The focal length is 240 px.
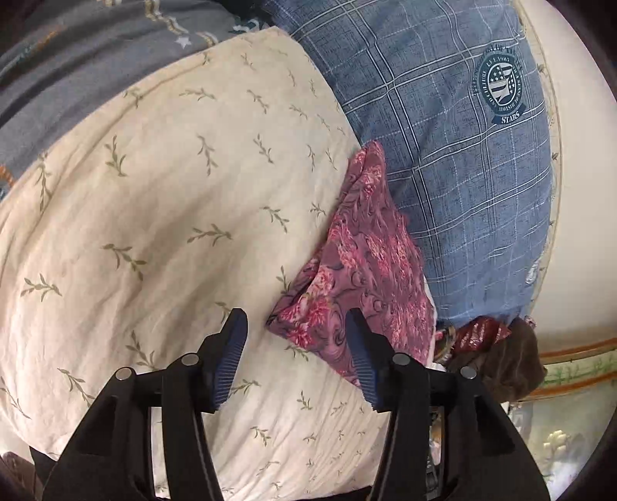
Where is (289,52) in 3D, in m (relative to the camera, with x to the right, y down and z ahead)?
(-0.019, -0.246, 0.208)

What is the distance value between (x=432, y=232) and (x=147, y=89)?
0.49 meters

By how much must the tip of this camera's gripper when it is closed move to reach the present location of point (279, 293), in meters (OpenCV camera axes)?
(-0.019, -0.005, 0.052)

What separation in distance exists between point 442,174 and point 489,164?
99 mm

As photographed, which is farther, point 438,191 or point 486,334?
point 486,334

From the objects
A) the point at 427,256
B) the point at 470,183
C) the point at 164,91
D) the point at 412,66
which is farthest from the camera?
the point at 427,256

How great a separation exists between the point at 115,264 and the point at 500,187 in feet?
1.76

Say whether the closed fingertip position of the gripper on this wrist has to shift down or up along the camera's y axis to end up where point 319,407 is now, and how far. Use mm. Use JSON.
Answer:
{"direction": "down", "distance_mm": 119}

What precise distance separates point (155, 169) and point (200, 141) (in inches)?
1.48

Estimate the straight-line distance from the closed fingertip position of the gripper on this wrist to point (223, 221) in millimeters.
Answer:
80

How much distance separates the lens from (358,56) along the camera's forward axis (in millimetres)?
225

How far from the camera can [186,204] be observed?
0.13 metres

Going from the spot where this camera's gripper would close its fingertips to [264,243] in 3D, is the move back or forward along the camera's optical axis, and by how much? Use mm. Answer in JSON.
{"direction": "forward", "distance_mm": 43}

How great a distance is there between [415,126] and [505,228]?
1.057 feet

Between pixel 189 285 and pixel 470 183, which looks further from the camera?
pixel 470 183

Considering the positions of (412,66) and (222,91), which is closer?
(222,91)

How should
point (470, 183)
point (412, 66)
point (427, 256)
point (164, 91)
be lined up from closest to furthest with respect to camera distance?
point (164, 91)
point (412, 66)
point (470, 183)
point (427, 256)

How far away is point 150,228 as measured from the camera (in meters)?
0.11

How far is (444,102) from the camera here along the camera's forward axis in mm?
240

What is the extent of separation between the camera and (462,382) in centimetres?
6.0

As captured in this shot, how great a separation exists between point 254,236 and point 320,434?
22.0 cm

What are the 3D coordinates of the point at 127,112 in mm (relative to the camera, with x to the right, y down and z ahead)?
(-107, -87, 93)

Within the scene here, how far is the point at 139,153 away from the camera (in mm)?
104

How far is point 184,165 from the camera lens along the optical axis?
126 millimetres

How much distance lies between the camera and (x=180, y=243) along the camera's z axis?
126 mm

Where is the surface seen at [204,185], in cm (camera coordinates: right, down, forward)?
(-6.4, -4.5, 13.7)

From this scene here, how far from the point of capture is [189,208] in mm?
130
